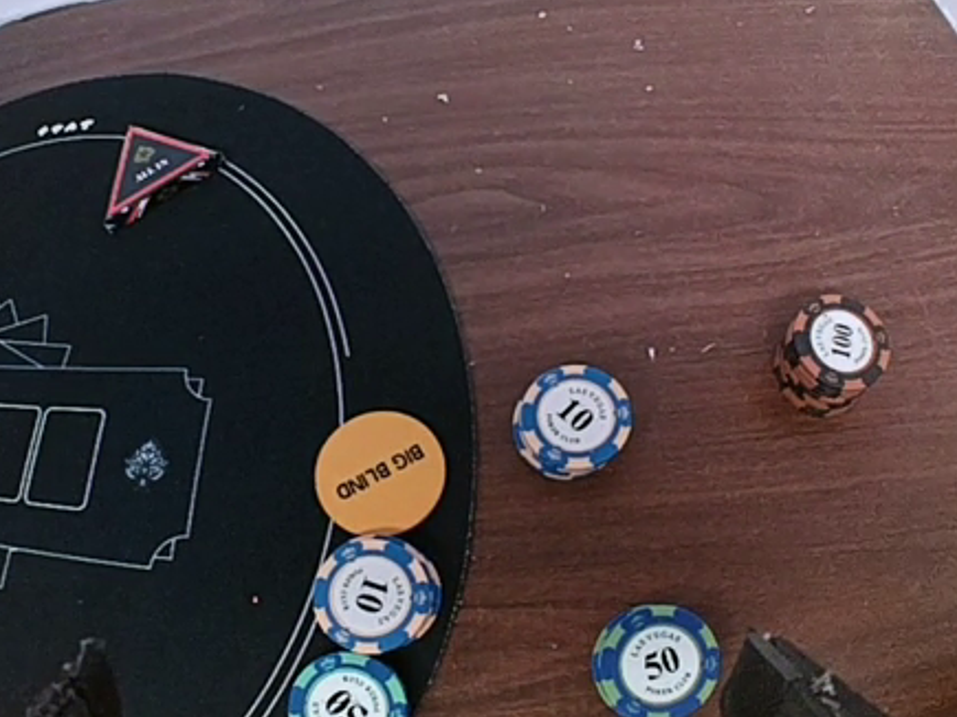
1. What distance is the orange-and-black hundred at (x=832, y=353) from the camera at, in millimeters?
244 mm or so.
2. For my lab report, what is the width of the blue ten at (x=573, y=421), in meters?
Probably around 0.044 m.
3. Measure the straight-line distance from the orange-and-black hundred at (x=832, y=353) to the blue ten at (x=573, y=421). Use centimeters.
They're about 10.1 cm apart.
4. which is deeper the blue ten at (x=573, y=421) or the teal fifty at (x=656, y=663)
The farther one is the blue ten.
